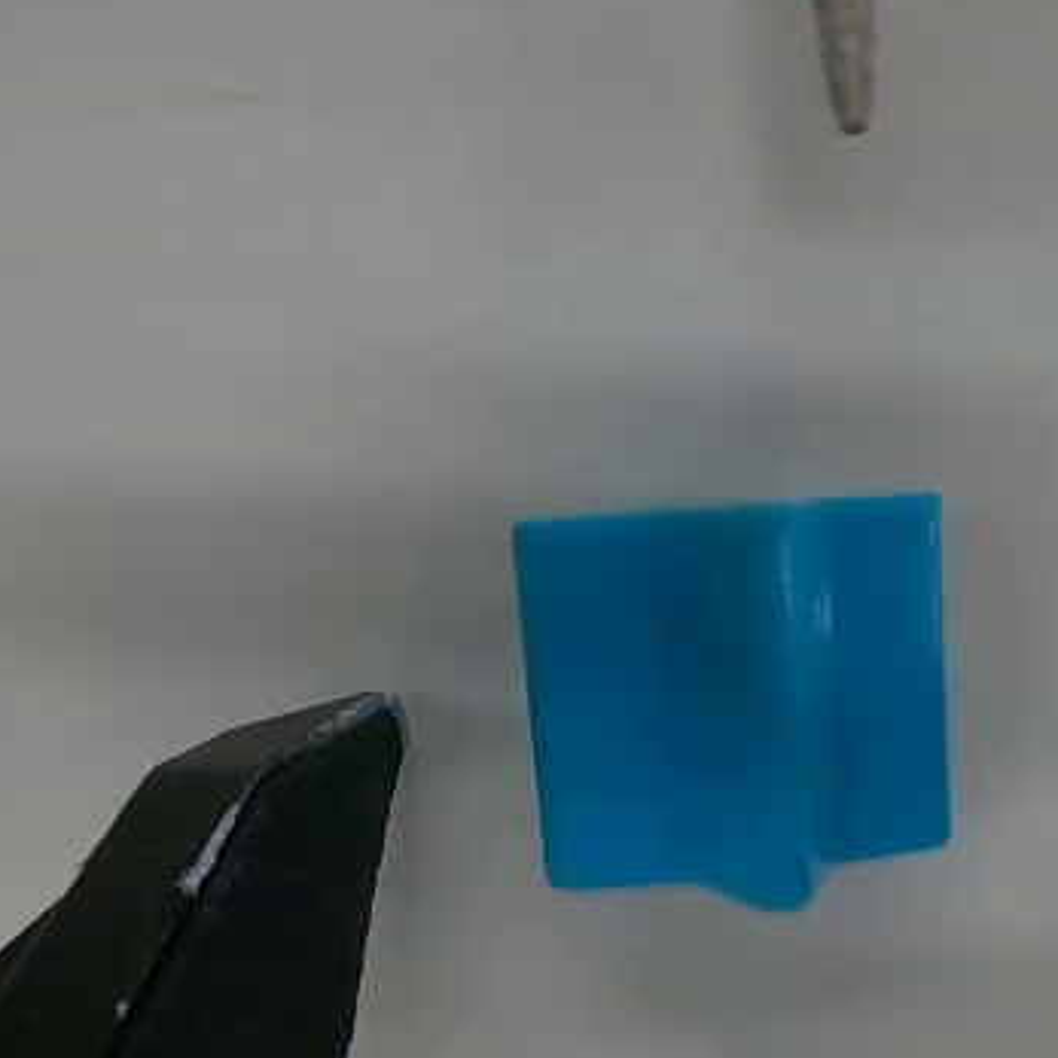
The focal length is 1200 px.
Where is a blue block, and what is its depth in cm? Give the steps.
Pixel: (736, 660)
Opposite edges: (532, 722), (942, 696)
Size in pixels = √((942 - 532)² + (722 - 696)²) = 411 px
Physical size ≈ 3.3 cm
Depth = focal length · physical size / size in pixels = 1200 · 3.3 / 411 = 9.6 cm
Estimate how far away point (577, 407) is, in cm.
10.5
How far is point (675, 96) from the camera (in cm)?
10.3
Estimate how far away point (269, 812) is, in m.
0.073
